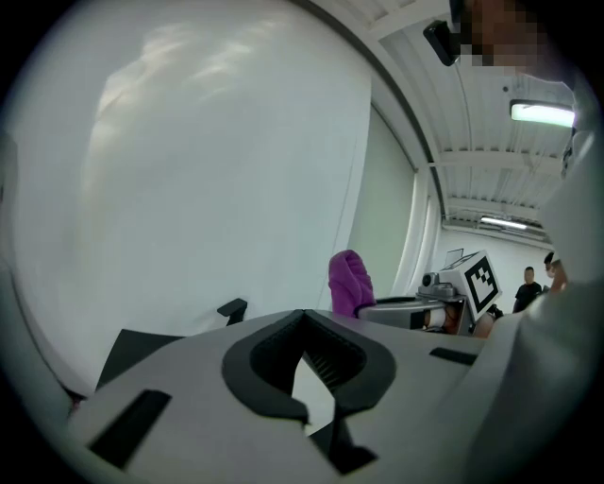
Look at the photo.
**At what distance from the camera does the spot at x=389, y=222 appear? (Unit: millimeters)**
approximately 1439 millimeters

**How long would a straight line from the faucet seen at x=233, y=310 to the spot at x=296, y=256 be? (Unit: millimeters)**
approximately 301 millimeters

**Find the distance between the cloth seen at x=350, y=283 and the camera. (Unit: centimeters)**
approximately 15.8 centimeters

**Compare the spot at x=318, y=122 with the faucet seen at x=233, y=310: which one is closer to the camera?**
the faucet seen at x=233, y=310

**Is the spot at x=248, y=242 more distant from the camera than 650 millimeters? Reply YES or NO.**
NO

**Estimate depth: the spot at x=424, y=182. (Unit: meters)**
approximately 1.768 meters

